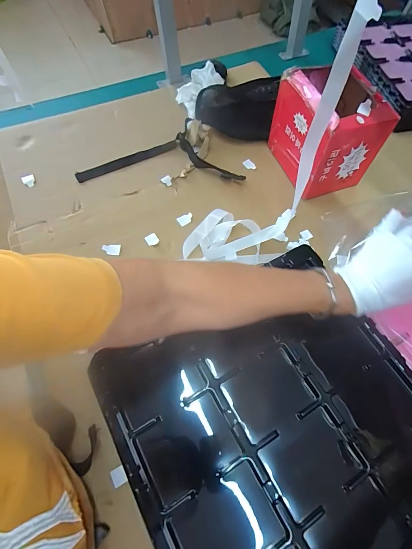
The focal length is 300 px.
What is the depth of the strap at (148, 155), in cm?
57.5
